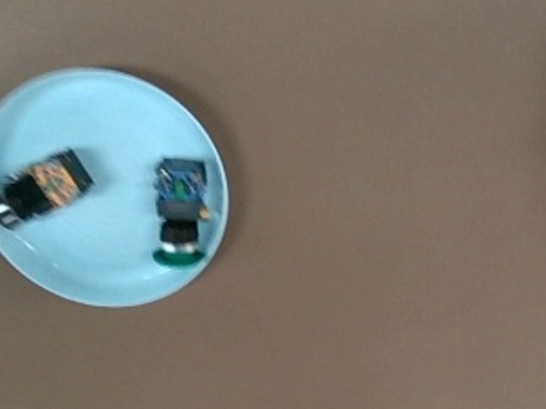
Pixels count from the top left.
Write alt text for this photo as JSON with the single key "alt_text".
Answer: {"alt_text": "Two small electrical parts on a light blue plate, set on a plain brown surface"}
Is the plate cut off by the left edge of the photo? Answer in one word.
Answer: Yes
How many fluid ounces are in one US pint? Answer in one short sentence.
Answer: One US pint is 16 US fluid ounces.
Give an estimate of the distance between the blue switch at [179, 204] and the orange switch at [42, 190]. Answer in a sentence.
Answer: Measured point to point, the blue switch at [179, 204] and the orange switch at [42, 190] are 9.9 centimeters apart.
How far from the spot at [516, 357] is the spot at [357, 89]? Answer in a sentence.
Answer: The estimated distance from the spot at [516, 357] to the spot at [357, 89] is 27.6 centimeters.
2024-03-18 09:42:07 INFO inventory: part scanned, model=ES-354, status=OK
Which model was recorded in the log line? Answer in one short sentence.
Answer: The recorded model is ES-354.
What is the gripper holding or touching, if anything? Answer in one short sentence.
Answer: No gripper is visible, and nothing in view appears to be held.
